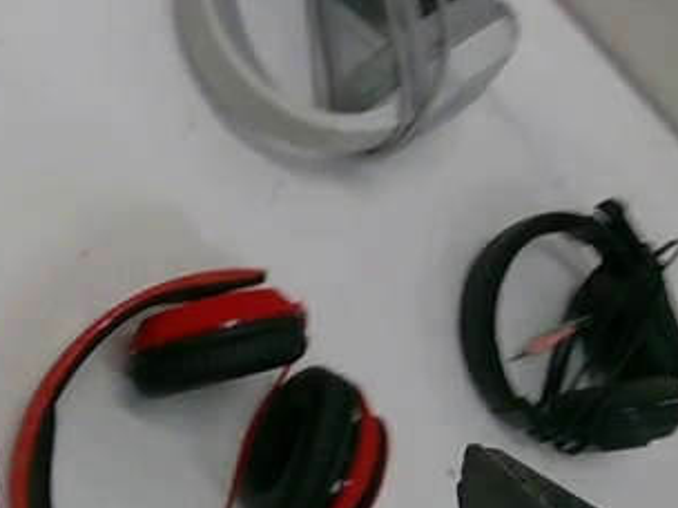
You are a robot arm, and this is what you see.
If the camera can't move and both are equally far away, which of the headphones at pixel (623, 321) or the red ear cup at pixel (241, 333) would need a more telephoto setting to fill the picture?
Options: the headphones | the red ear cup
the red ear cup
If a claw at its widest opening fit the headphones with no room to spare, could it pick up the red ear cup?
Options: yes | no
yes
Which direction, left or right, should a viewer glance to move from the headphones over to the red ear cup in this picture?
Options: left | right
left
Gust hitting the headphones on its outward-facing side: would it move left or right in the photo?
Options: right | left
left
